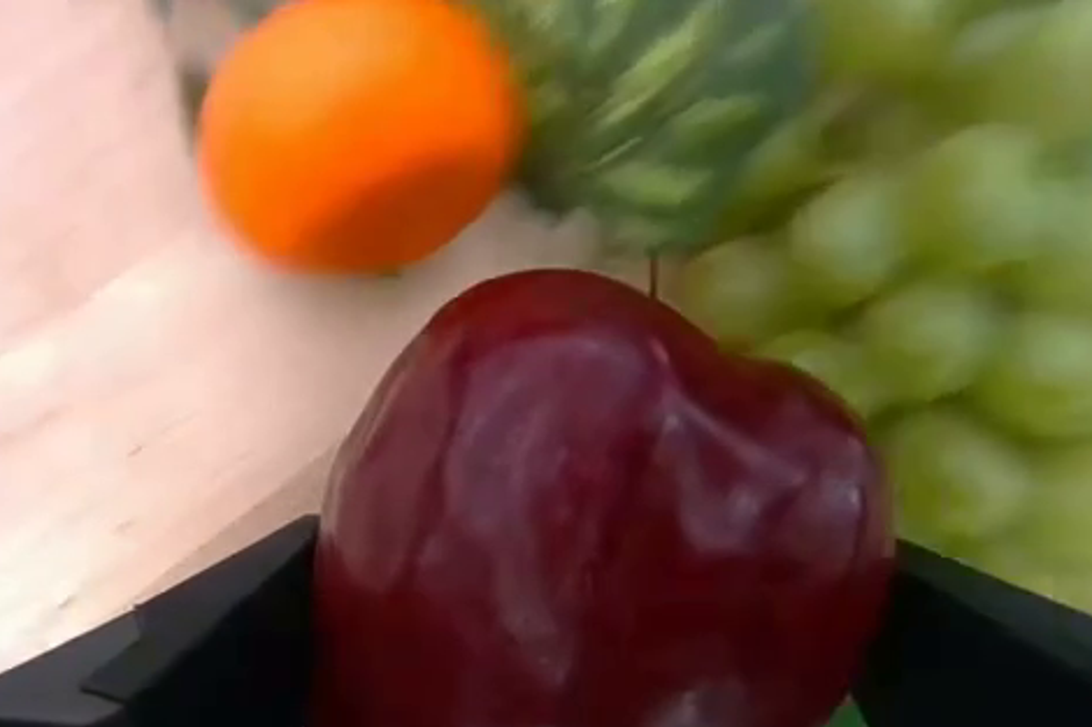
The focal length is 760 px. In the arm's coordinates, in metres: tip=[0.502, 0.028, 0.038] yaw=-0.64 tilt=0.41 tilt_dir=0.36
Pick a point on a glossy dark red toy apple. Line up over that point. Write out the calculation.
Glossy dark red toy apple: pixel (600, 558)
Spot straight below the gripper: (570, 555)
Offset right in the image ≈ -0.009 m (measured in the arm's xy plane; from this camera angle, the point appears right of the landing spot)
Offset up in the image ≈ 0.007 m
Image right, in the arm's axes = (cos(yaw), sin(yaw)) = (cos(-0.64), sin(-0.64)) = (0.802, -0.597)
Image up, in the arm's axes = (-sin(yaw), cos(yaw)) = (0.597, 0.802)
Move = offset right * image right + offset up * image up = -0.009 * (0.802, -0.597) + 0.007 * (0.597, 0.802) = (-0.003, 0.011) m
Target = tip + move = (0.502, 0.028) + (-0.003, 0.011) = (0.499, 0.039) m
Distance to move = sqrt((-0.003)^2 + 0.011^2) = 0.011 m
Already lined up (within 0.02 m)? 0.011 < 0.02, so yes
